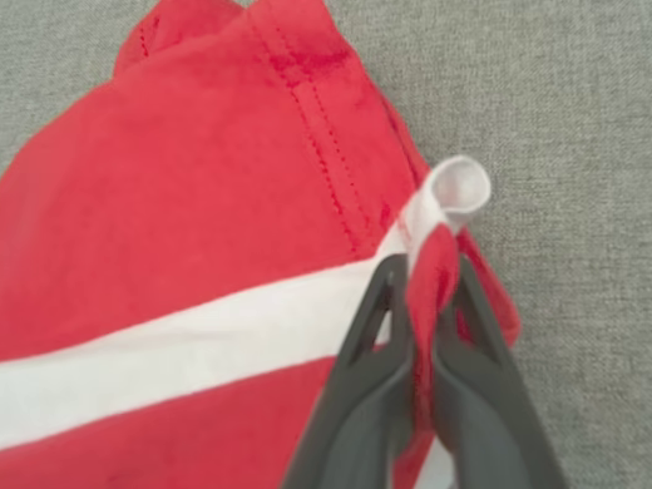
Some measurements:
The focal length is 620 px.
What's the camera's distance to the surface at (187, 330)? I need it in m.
0.14 meters
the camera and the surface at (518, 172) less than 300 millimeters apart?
yes
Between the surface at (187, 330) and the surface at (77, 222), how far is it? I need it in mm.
39 millimeters
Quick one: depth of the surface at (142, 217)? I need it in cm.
15 centimeters
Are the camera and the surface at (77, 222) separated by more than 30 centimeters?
no
